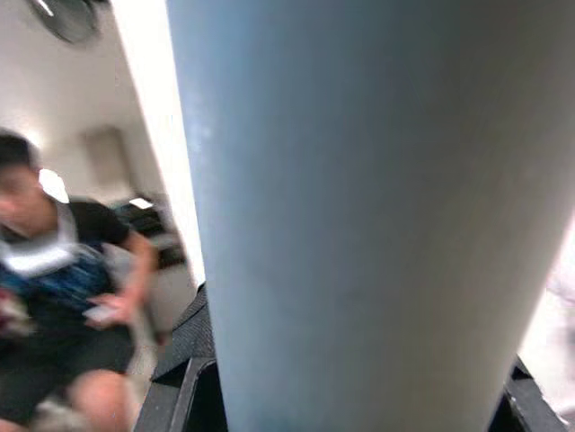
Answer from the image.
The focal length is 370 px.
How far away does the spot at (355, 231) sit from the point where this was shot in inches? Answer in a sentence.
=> The range from the camera to the spot at (355, 231) is 1.7 inches.
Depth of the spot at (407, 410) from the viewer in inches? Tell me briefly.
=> The depth at the spot at (407, 410) is 2.2 inches.
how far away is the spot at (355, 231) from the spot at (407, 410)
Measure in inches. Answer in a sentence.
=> The actual distance between the spot at (407, 410) and the spot at (355, 231) is close to 1.3 inches.
